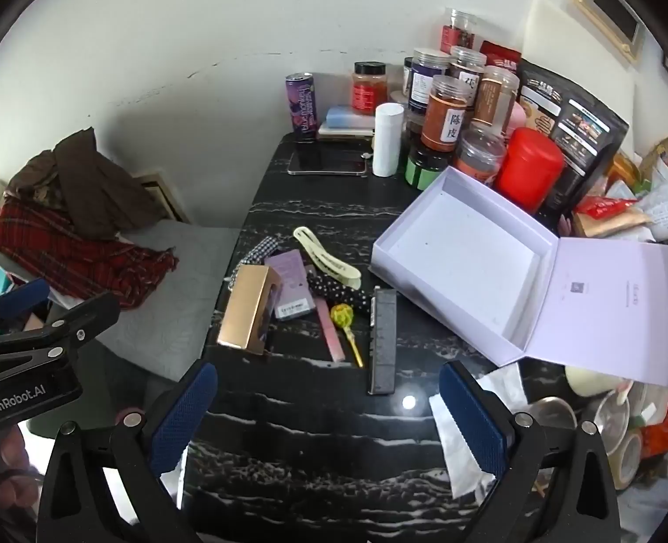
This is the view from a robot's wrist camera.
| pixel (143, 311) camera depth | 64.0 centimetres. |
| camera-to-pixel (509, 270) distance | 34.9 centimetres. |
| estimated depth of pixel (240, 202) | 79.9 centimetres. |
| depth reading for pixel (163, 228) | 76.3 centimetres. |
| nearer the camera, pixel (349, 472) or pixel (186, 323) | Pixel (349, 472). |
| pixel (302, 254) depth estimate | 38.0 centimetres. |
